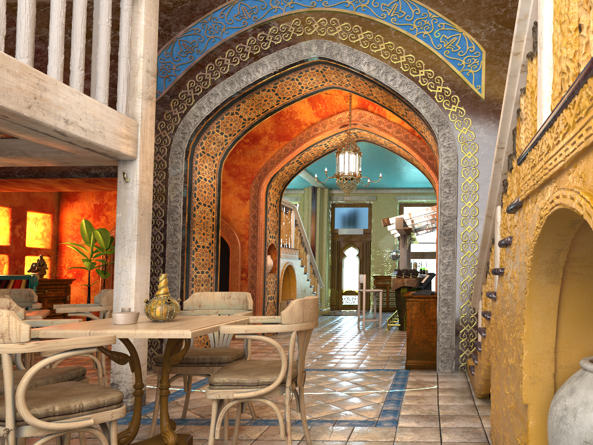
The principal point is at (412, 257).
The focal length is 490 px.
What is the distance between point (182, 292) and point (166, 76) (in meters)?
3.10

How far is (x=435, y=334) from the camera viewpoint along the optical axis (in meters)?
6.90

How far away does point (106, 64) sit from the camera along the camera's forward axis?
14.6 feet

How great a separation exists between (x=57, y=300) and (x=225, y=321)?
8.35 m

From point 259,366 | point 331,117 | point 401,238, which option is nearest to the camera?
point 259,366

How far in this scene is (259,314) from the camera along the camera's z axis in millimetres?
10073

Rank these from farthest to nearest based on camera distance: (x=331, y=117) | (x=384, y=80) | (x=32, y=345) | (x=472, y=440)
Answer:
(x=331, y=117)
(x=384, y=80)
(x=472, y=440)
(x=32, y=345)

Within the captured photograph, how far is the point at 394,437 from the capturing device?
405cm

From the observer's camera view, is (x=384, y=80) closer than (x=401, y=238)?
Yes

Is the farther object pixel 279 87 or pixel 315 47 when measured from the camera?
pixel 279 87

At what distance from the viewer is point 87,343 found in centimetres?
258

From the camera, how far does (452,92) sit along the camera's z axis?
273 inches

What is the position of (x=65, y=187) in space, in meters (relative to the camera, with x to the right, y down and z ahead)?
(-5.57, -1.12, 7.83)

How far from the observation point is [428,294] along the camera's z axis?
6.87m

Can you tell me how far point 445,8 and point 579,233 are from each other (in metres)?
5.87

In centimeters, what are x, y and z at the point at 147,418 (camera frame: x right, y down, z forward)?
(-246, 149, 457)

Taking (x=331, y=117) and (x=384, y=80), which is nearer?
(x=384, y=80)

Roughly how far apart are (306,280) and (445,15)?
8546 millimetres

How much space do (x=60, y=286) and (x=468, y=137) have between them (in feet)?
27.6

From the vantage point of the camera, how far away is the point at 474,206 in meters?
6.85

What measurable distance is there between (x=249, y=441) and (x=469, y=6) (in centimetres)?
618

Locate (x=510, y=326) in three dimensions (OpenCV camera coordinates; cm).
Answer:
(60, 43, 307)

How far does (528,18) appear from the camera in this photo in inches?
112
